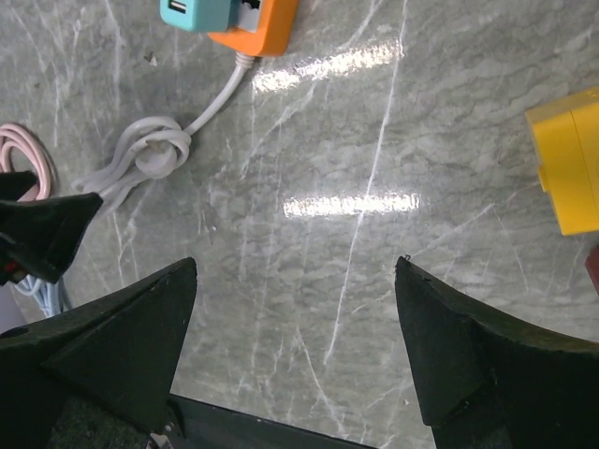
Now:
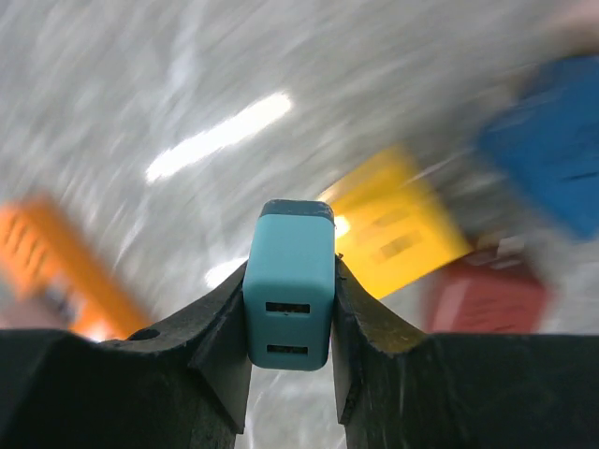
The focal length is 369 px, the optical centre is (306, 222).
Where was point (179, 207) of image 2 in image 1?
[367, 80]
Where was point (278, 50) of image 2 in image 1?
out of view
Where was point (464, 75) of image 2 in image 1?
out of view
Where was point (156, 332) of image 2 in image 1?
on the gripper
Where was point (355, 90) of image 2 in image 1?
out of view
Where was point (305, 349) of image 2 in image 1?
on the gripper
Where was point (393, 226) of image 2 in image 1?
out of view
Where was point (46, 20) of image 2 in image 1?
out of view
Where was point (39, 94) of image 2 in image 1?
out of view
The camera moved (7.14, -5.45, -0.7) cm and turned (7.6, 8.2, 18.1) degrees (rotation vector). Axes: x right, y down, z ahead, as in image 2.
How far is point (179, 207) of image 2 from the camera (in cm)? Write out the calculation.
Same point in image 1: (367, 80)
Lens distortion: small
Without the rotation = (367, 80) rotated by (-7.6, -8.2, -18.1) degrees = (276, 131)
Disparity in x = 276 - 179 = 97 px
Pixels from centre = 276 - 306 = -30 px
Depth = (focal length × move right - pixels from centre × move ahead) / disparity = (369 × 7.14 - (-30) × (-0.7)) / 97 = (2634.66 - 21) / 97 = 2613.66 / 97 = 26.9 cm
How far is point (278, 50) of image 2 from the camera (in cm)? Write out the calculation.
Same point in image 1: out of view, so can't triangulate
Depth ≈ 21.7 cm
